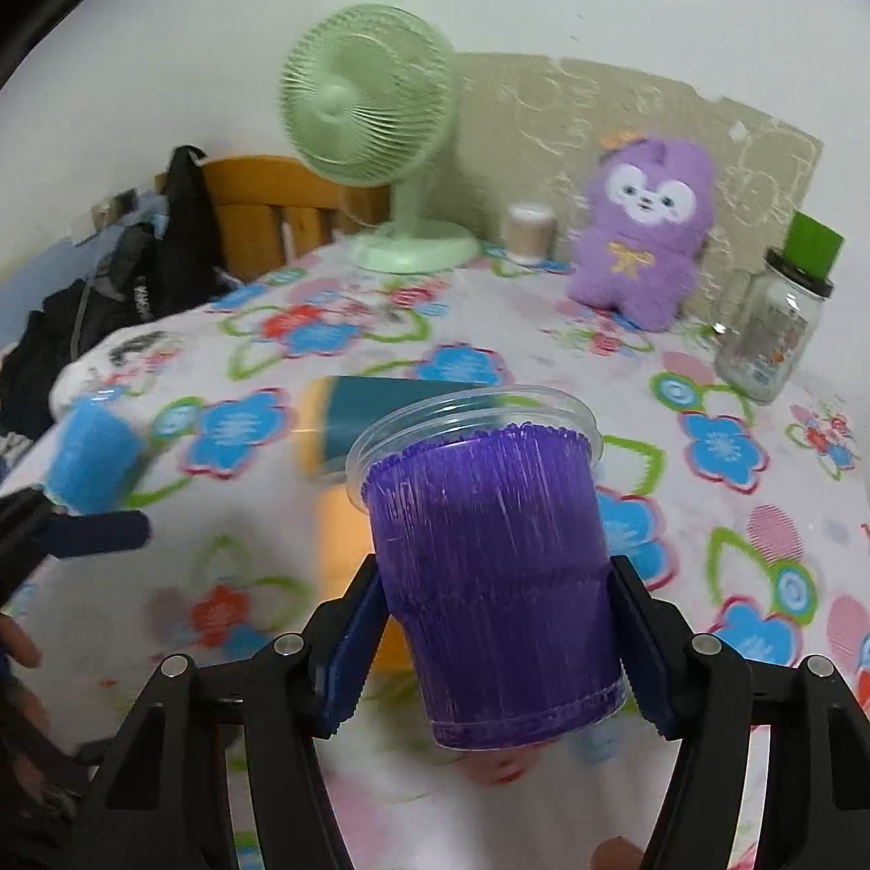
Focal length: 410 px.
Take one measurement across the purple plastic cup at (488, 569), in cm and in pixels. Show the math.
True size ~ 5.7 cm
Edge pixels: (382, 583), (608, 555)
Apparent size = sqrt((608 - 382)**2 + (583 - 555)**2) = 228 px
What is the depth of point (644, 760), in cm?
14.7
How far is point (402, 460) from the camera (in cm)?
9.4
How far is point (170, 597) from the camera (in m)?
0.17
